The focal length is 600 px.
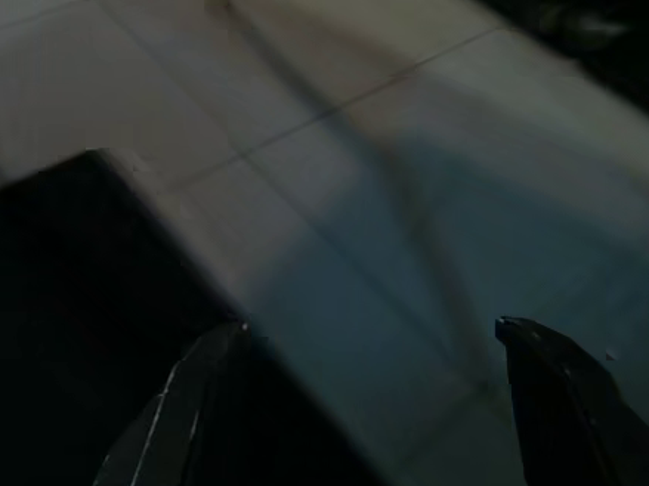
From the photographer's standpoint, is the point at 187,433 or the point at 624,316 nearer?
the point at 187,433

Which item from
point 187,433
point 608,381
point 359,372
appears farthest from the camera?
point 359,372

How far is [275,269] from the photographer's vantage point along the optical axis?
0.906 metres

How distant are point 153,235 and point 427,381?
456 millimetres

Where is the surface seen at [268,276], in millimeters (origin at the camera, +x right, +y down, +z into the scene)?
(-85, 50, 898)

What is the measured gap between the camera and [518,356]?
0.342 ft

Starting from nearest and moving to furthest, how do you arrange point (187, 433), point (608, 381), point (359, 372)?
point (187, 433)
point (608, 381)
point (359, 372)

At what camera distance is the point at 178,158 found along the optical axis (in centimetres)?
100.4

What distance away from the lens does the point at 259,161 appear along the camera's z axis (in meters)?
1.027

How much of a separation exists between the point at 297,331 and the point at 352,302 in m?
0.096

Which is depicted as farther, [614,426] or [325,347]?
[325,347]

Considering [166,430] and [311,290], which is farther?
[311,290]

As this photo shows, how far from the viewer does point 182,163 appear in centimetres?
100.1

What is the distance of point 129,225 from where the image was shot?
0.905 metres

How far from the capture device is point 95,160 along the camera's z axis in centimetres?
96.7

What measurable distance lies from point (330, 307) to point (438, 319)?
16.2cm

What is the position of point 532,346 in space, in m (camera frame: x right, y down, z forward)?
(0.033, 0.016, 0.095)

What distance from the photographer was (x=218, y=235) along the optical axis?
3.041ft

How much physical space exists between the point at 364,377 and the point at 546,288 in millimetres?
337

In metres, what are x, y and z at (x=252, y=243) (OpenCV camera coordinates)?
(-0.113, -0.001, 0.928)

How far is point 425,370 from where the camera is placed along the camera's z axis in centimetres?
85.2

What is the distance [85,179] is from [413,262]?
534 millimetres

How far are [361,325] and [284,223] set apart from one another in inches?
8.20
